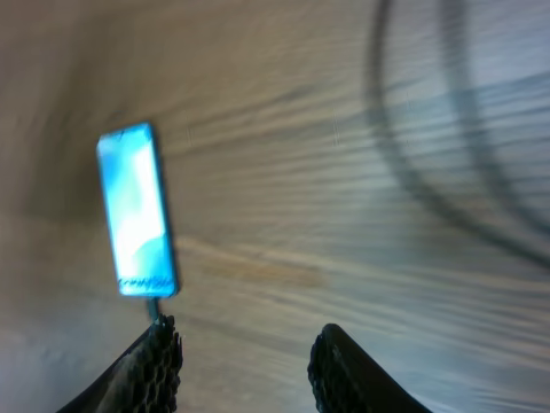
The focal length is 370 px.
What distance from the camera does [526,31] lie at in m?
0.211

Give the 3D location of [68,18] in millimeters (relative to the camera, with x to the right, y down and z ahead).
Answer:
(-214, -194, 370)

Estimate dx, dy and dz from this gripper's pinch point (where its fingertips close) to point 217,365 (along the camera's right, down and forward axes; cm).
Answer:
(-4.7, 10.8, 23.7)

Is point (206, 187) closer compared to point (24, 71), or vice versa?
point (206, 187)

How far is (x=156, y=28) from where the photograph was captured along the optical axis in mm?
321

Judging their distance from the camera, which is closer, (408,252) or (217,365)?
(408,252)

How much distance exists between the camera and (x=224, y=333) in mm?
325

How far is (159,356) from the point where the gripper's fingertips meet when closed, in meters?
0.029

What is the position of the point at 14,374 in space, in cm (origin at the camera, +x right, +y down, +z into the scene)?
(-36.5, 23.5, 49.9)

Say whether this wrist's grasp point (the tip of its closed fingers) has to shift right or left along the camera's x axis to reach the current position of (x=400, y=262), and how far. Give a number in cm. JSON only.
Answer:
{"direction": "right", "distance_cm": 8.9}

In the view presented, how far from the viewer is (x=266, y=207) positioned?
0.960ft

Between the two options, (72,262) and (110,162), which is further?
(72,262)

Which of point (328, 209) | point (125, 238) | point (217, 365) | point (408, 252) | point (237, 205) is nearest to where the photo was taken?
point (408, 252)

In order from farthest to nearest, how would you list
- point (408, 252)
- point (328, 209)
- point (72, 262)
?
point (72, 262)
point (328, 209)
point (408, 252)

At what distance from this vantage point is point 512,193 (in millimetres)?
222

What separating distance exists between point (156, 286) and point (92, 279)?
105 mm

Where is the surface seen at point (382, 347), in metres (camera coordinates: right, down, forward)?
(0.075, 0.099, 0.266)

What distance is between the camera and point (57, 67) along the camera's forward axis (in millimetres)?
383

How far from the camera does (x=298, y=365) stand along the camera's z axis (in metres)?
0.296

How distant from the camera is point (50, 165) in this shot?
1.331ft

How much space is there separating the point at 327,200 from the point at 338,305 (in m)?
0.078

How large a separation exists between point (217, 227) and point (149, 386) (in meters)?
0.252

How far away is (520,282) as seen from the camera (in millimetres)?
226

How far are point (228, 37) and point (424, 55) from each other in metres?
0.147

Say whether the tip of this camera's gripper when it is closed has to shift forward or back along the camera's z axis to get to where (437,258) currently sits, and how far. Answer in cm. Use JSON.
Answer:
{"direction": "forward", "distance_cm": 14.9}

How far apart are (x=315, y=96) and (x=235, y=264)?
0.148 metres

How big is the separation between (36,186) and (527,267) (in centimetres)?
47.7
